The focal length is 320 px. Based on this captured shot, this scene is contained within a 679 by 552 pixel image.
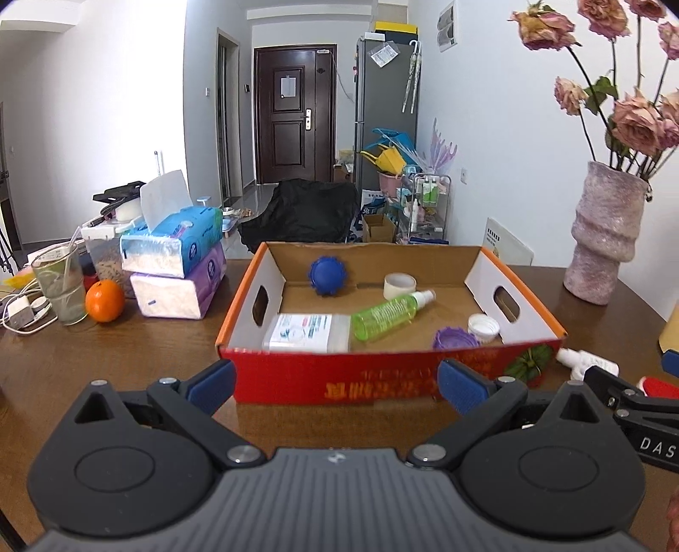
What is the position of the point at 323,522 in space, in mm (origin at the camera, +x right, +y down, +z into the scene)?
(-2, 39, 41)

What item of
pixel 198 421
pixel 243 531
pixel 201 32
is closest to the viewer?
pixel 243 531

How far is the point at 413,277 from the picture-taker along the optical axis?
1.531 ft

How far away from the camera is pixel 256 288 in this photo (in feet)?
1.156

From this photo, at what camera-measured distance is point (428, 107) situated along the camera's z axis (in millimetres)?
2219

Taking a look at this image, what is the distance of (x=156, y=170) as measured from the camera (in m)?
2.281

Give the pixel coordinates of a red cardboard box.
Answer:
[381,382]

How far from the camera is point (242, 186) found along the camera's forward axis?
3.809 metres

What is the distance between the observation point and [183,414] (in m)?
0.072

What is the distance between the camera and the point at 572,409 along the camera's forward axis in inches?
2.88

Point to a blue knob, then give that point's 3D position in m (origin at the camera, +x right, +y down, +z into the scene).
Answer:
(328,275), at (-0.014, -0.010, 0.428)

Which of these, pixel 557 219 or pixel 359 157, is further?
pixel 359 157

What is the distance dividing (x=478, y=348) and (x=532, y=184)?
1073 mm

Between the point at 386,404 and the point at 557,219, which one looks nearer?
the point at 386,404

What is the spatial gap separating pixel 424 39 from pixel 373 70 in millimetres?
560

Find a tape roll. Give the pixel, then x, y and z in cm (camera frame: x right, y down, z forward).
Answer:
(398,285), at (8.6, 0.3, 45.1)

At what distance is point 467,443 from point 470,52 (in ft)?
6.505

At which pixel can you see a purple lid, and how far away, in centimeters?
(454, 338), 33.7 centimeters

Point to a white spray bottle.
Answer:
[588, 364]

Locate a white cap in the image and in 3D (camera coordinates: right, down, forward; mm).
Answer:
(484, 327), at (180, 55, 360)

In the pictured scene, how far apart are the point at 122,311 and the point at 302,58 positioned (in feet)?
14.925

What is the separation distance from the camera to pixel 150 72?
185.3 centimetres

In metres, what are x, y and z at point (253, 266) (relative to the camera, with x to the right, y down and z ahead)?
(-0.100, -0.020, 0.368)
